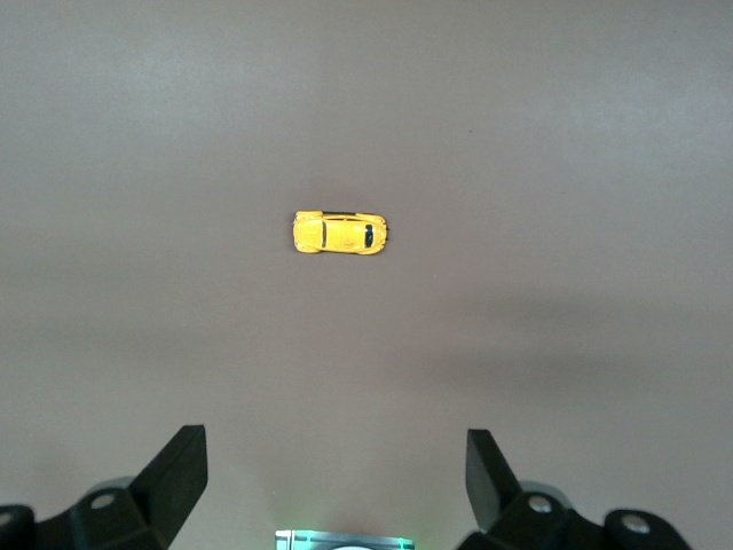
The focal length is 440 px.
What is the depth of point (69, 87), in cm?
48.8
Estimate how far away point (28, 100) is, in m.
0.49
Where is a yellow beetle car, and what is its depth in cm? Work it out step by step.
Position in the image: (318, 232)
Endpoints: (293, 231), (386, 233)
Apparent span = sqrt((386 - 293)^2 + (233 - 231)^2) = 93 px
Physical span: about 10.4 cm
Distance = focal length * physical span / apparent span = 440 * 10.4 / 93 = 49.2 cm
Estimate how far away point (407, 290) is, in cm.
53.6
